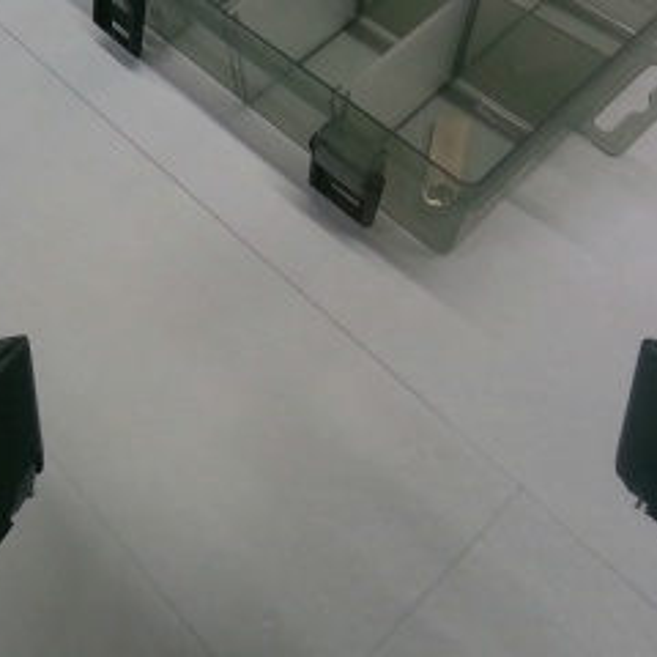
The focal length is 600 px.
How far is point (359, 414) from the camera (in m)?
0.179
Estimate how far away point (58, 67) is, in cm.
24.1
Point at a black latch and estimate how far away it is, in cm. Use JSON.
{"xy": [349, 162], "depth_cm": 17.9}
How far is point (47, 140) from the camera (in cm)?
22.7
